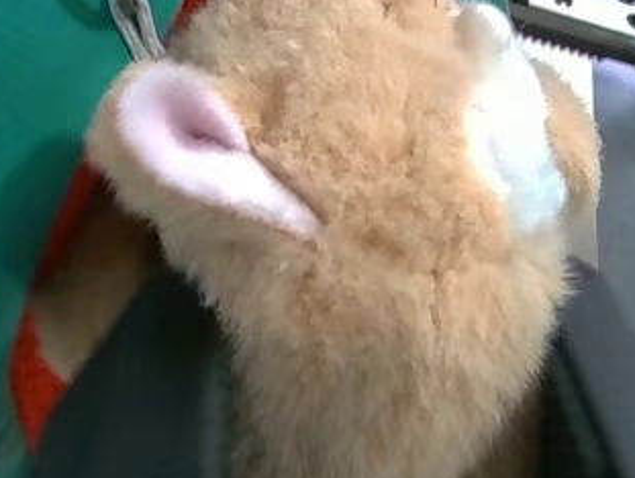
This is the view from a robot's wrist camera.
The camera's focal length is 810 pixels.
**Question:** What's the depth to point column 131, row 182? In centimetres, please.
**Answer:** I'd estimate 7 cm.

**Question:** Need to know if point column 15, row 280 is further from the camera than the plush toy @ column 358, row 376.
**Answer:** Yes

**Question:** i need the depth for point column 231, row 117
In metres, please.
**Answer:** It's about 0.07 m away.

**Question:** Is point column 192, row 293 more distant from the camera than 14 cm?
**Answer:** No

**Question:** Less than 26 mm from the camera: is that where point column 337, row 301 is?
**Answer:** No

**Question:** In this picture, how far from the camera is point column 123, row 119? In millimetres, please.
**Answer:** About 66 mm.

